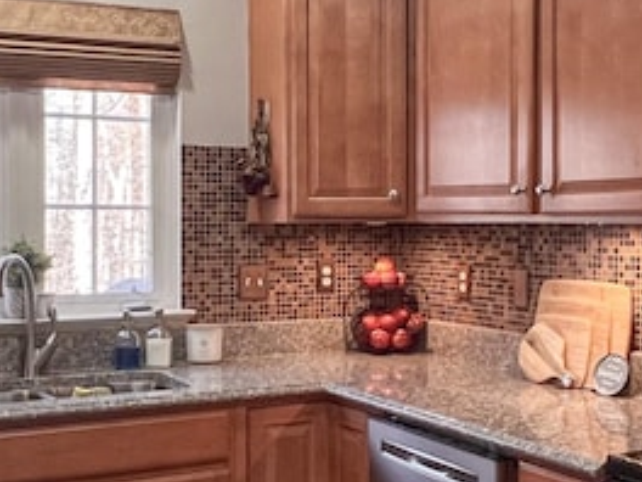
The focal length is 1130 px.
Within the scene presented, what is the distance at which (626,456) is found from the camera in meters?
2.10

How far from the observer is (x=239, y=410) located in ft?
10.3

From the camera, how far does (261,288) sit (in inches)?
151

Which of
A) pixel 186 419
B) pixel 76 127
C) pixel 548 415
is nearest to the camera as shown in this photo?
pixel 548 415

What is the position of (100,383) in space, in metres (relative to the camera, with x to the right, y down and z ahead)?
(-0.66, 0.43, 3.44)

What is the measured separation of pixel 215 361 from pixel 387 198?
77 centimetres

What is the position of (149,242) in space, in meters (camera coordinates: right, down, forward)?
(-0.55, 0.01, 3.74)

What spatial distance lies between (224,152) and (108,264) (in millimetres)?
525

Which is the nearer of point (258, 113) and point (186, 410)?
point (186, 410)

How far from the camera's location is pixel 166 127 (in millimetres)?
3741

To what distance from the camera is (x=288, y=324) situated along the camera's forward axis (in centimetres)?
386

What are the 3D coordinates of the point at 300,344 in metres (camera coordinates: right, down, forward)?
(-0.07, 0.36, 3.88)

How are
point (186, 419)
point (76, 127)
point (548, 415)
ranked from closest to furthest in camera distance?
point (548, 415), point (186, 419), point (76, 127)

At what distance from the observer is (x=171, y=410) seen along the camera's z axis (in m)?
3.05

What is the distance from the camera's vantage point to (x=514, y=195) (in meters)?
2.94

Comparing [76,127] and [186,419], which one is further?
[76,127]

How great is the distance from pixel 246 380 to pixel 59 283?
2.41ft

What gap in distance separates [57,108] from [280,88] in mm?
691

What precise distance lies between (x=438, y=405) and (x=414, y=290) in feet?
4.04

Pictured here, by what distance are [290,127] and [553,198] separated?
101 cm

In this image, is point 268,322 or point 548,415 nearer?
point 548,415

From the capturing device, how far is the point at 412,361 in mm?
3606

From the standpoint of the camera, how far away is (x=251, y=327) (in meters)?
3.80
